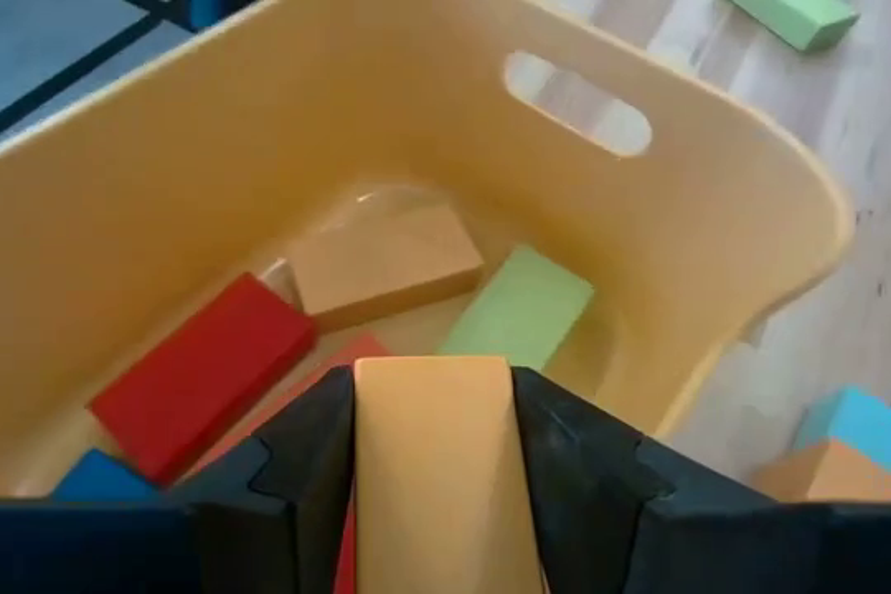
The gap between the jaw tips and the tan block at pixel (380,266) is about sixty-nine millimetres.
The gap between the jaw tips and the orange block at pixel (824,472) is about one hundred two millimetres.
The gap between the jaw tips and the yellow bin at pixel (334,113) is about one hundred four millimetres.
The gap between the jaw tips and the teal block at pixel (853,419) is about one hundred thirty millimetres.
